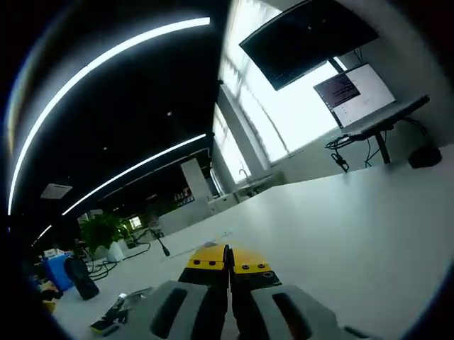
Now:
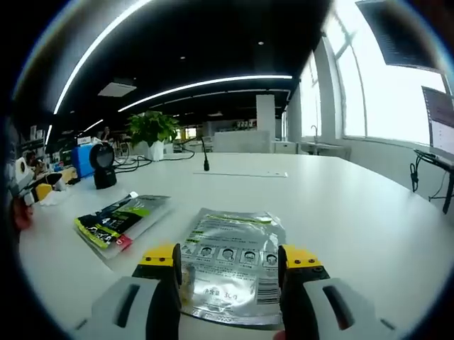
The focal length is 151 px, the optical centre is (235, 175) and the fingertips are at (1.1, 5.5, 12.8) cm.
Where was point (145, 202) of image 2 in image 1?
[138, 297]
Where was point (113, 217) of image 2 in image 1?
[121, 316]
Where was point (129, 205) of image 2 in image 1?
[127, 304]
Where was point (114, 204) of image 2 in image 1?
[112, 307]
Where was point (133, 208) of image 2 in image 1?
[133, 305]
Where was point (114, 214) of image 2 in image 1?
[119, 314]
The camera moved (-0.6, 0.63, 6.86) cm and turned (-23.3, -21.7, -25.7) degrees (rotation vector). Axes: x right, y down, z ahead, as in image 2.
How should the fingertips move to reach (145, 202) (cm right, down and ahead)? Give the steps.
Same point in image 1: (138, 297)
Lens distortion: too large to triangulate
Estimated depth ≈ 21.4 cm
Right of the camera ≈ -15.0 cm
Down from the camera ≈ 4.5 cm
From the fingertips = (right, down, depth) − fingertips = (-15.0, 4.5, 21.4) − (1.1, 5.5, 12.8) = (-16.1, -1.0, 8.6) cm
Between the fingers? no
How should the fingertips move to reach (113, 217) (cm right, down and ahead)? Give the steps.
Same point in image 1: (121, 316)
Lens distortion: too large to triangulate
Estimated depth ≈ 15.8 cm
Right of the camera ≈ -17.6 cm
Down from the camera ≈ 6.2 cm
From the fingertips = (right, down, depth) − fingertips = (-17.6, 6.2, 15.8) − (1.1, 5.5, 12.8) = (-18.7, 0.7, 3.0) cm
Between the fingers? no
